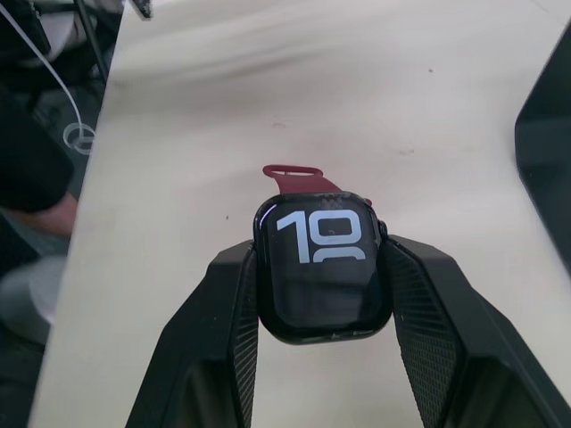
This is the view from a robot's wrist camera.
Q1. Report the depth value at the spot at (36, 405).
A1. roughly 17 cm

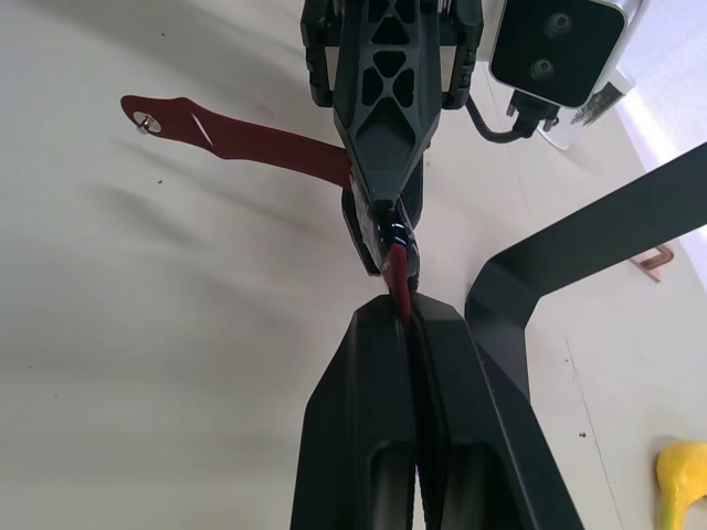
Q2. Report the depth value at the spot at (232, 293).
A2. roughly 18 cm

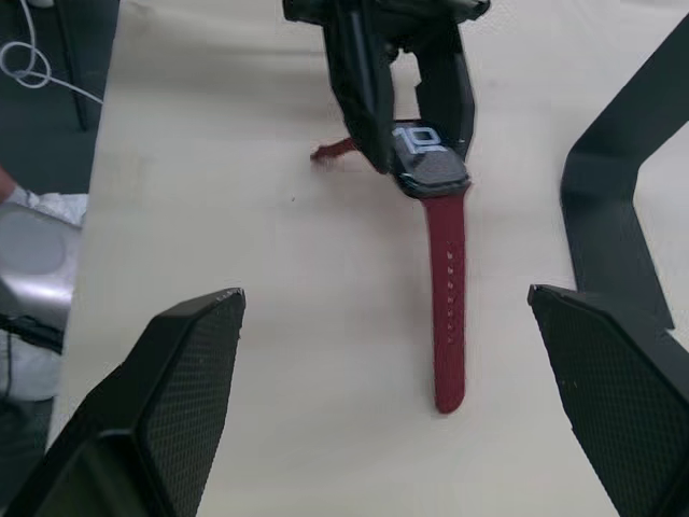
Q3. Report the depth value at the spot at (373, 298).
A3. roughly 22 cm

